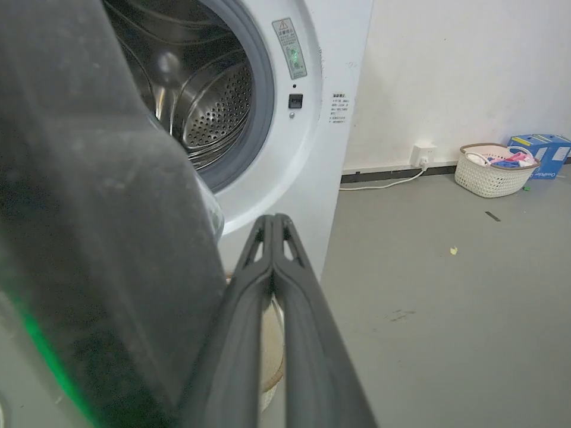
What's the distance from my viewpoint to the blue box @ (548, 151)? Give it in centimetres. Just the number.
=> 127.2
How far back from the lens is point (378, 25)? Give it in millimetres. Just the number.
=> 909
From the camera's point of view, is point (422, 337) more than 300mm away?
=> yep
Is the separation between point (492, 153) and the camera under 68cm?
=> nope
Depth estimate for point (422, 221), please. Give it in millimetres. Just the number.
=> 1049
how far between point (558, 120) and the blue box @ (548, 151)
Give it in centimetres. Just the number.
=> 25.0
